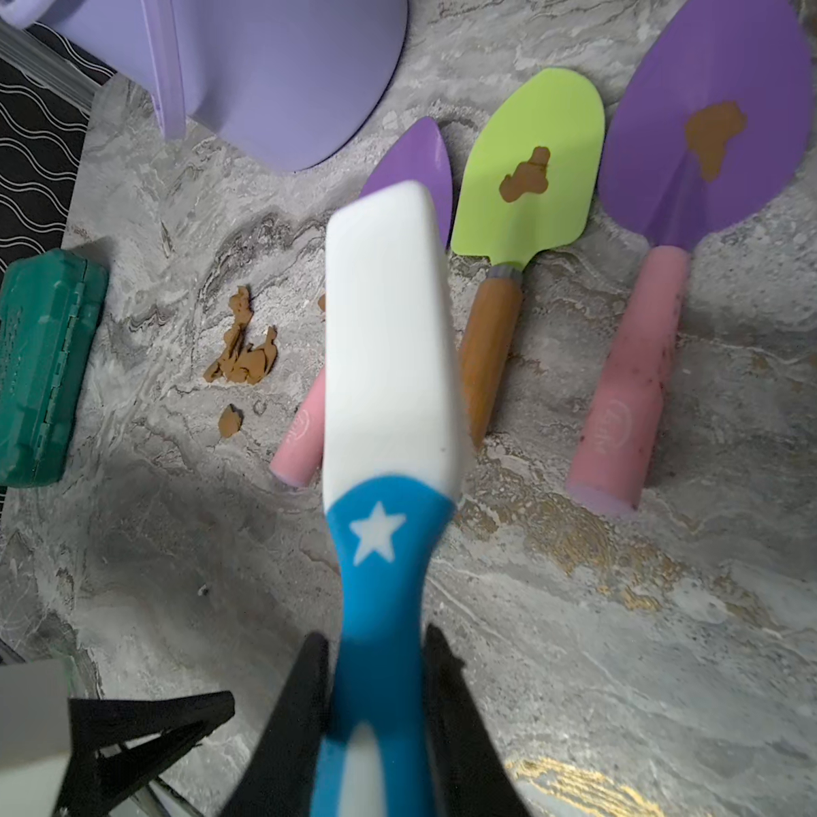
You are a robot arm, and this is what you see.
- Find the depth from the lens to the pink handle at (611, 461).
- 16.5 centimeters.
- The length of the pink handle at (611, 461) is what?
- 10.5 centimeters.
